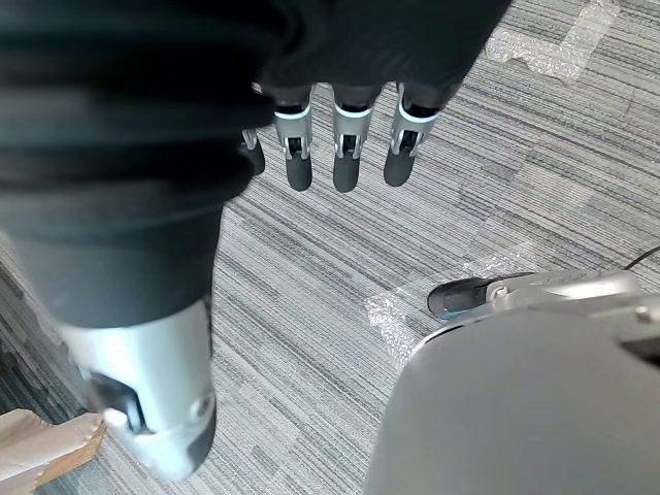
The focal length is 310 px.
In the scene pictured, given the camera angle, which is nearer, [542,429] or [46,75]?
[46,75]

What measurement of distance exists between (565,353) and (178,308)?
203mm

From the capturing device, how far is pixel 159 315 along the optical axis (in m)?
0.067

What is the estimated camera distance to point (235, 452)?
2.772 feet

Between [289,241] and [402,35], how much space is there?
806 mm

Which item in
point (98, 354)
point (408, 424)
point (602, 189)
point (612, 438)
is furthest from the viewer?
point (602, 189)

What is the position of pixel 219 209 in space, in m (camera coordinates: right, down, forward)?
(-0.022, -0.011, 0.067)

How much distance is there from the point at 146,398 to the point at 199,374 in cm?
1.2

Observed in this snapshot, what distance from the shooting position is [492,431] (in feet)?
0.493

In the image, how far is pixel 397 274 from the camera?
0.727 metres

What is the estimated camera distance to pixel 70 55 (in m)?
0.043

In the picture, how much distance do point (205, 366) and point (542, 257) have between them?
73.2cm

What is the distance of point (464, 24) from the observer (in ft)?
0.223

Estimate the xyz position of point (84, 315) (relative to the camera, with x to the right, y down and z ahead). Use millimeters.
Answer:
(-48, 11, 63)

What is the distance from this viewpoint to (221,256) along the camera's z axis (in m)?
0.968

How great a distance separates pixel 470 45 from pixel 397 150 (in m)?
0.080

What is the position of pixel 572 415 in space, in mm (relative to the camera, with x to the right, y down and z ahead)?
(108, 67, 132)

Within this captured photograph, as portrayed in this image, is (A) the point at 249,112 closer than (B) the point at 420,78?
Yes

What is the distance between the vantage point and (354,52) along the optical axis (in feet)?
0.233

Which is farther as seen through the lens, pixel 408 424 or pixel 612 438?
pixel 408 424

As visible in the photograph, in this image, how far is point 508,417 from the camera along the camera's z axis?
0.152 metres

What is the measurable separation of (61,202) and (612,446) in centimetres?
19.4

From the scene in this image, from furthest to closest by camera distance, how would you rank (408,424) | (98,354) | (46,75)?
(408,424) > (98,354) > (46,75)
